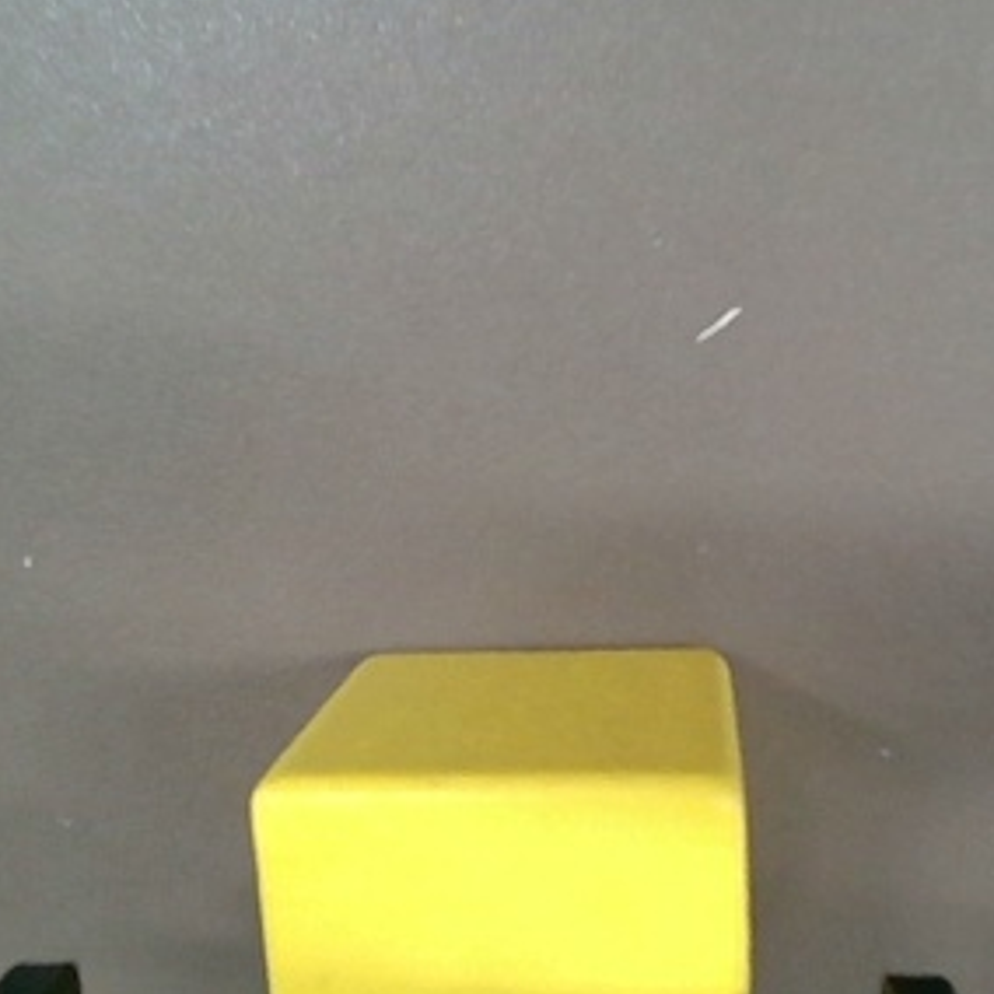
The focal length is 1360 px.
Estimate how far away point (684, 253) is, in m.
0.171
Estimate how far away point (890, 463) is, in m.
0.174
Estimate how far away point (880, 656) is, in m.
0.178
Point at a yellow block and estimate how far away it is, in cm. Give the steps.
Pixel: (498, 834)
Endpoints: (269, 940), (748, 934)
Apparent span = √((748 − 269)² + (940 − 934)²) = 479 px
Real span ≈ 4.7 cm
Depth = focal length × real span ÷ apparent span = 1360 × 4.7 ÷ 479 = 13.3 cm
